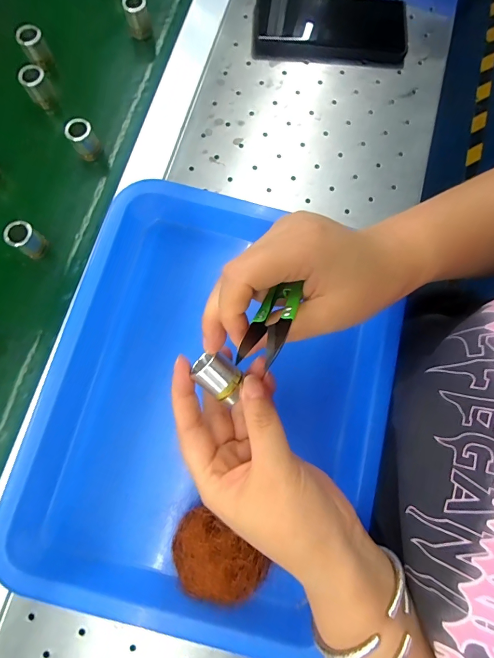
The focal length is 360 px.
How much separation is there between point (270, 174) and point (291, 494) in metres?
0.290

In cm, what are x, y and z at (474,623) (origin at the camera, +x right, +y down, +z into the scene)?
(10.7, 13.8, 16.7)

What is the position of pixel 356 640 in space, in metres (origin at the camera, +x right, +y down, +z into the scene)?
(0.056, 0.160, 0.182)

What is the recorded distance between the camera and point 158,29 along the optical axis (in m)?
0.396

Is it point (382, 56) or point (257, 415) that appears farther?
point (382, 56)

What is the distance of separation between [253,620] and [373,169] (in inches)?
15.53

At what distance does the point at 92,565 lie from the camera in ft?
0.835

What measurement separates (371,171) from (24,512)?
0.415 meters

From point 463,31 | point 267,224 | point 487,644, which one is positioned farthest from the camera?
point 463,31

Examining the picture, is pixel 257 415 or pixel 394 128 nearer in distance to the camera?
pixel 257 415

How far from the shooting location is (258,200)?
1.130 ft

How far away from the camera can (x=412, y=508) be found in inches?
8.46

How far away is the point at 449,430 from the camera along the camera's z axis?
217 mm

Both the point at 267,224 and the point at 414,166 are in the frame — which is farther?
the point at 414,166

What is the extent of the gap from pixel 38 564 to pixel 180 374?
0.173 metres

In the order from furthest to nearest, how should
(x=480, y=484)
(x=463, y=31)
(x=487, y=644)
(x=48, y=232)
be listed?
(x=463, y=31) > (x=48, y=232) > (x=480, y=484) > (x=487, y=644)

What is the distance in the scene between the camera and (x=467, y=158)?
46.18 inches

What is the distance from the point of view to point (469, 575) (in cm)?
17.5

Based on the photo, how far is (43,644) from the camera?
0.847ft

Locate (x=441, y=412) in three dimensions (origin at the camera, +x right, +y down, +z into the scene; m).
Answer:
(0.123, 0.053, 0.226)

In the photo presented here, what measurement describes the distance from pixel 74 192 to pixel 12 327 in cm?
14.3

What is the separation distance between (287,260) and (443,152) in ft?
4.105

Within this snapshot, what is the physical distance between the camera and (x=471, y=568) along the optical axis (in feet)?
0.577
